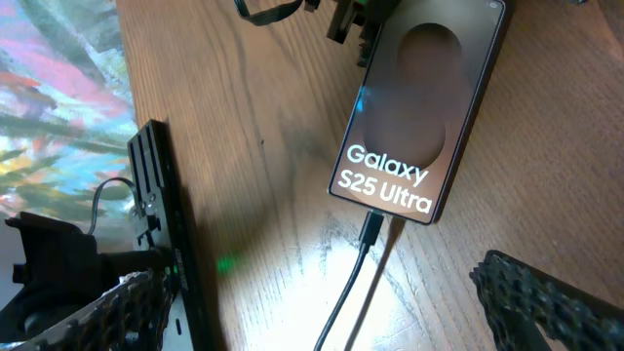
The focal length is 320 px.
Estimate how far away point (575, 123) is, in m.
0.19
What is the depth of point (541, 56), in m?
0.20
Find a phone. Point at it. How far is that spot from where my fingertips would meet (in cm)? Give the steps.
Where the fingertips would meet: pixel (308, 290), depth: about 9.5 cm
Phone: pixel (441, 34), depth: about 20.9 cm
Forward = object depth - fingertip depth = 20.9 - 9.5 = 11.4 cm
Right of the fingertips: about 8.8 cm
Down from the fingertips: about -12.8 cm
Straight-line distance = sqrt(forward^2 + right^2 + down^2) = sqrt(11.4^2 + 8.8^2 + (-12.8)^2) = 19.3 cm
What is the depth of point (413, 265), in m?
0.23
